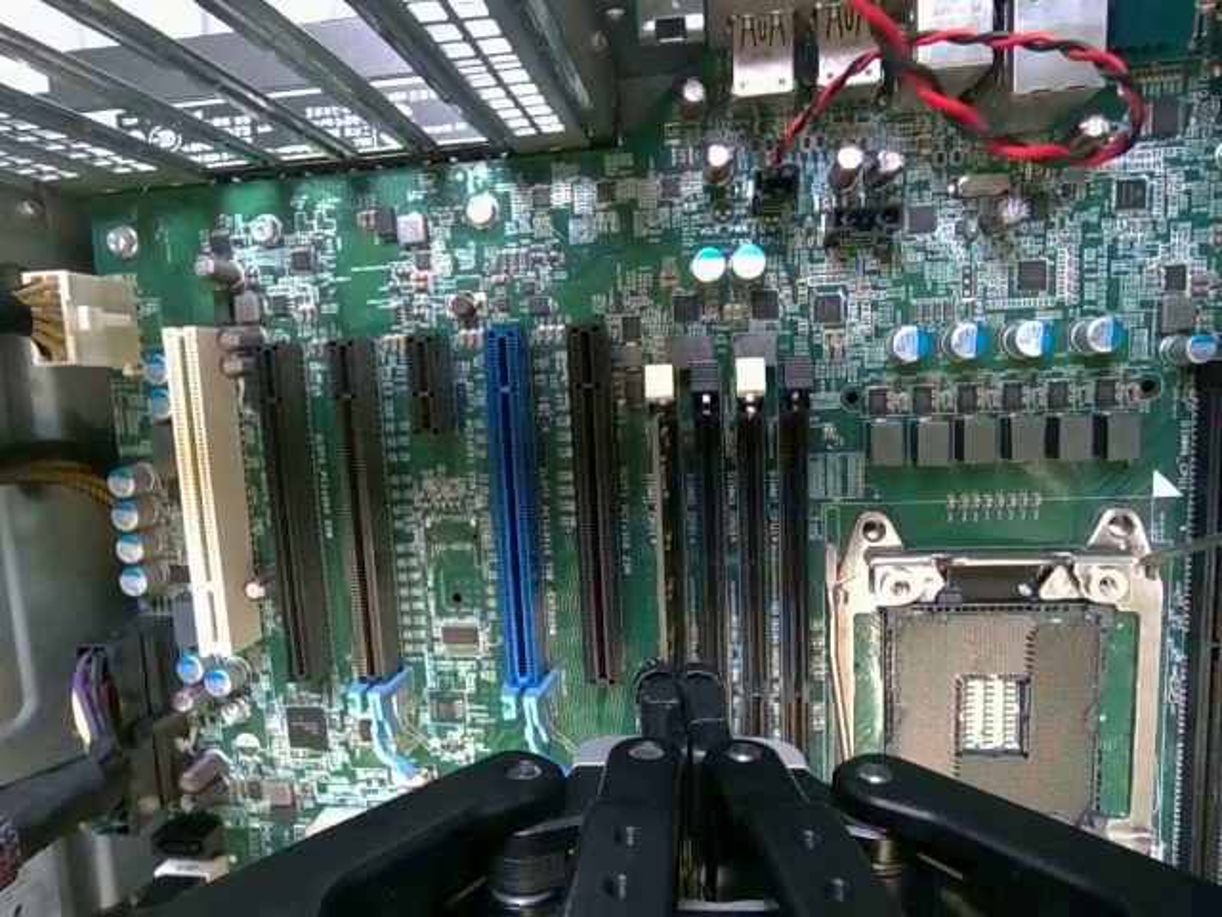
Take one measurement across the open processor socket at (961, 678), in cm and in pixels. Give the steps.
Physical size ≈ 7.6 cm
Edge pixels: (833, 678), (1159, 678)
Size in the image = 1159 − 833 = 326 px
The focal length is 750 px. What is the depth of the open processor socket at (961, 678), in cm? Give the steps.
Distance from the camera = focal length × physical size ÷ size in the image = 750 × 7.6 ÷ 326 = 17.5 cm
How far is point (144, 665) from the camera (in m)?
0.201
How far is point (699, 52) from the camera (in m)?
0.165
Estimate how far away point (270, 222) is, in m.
0.192
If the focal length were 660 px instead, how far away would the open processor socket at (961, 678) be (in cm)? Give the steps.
Distance from the camera = focal length × physical size ÷ size in the image = 660 × 7.6 ÷ 326 = 15.4 cm
